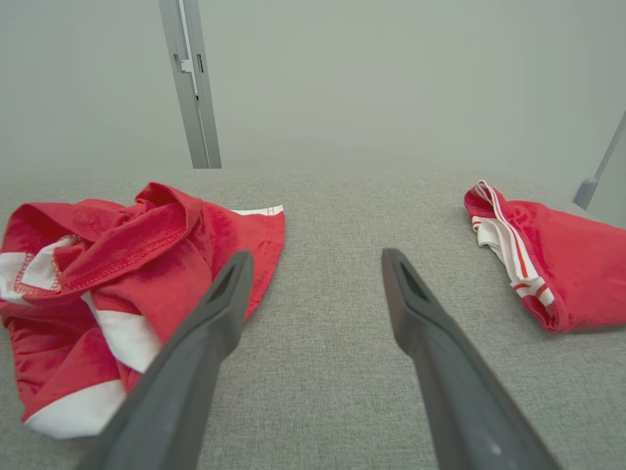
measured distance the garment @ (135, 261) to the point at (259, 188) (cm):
25
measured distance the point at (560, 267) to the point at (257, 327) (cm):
24
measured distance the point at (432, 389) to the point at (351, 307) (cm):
18
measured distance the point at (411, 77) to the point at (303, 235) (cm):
55
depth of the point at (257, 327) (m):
0.23
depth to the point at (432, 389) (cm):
7
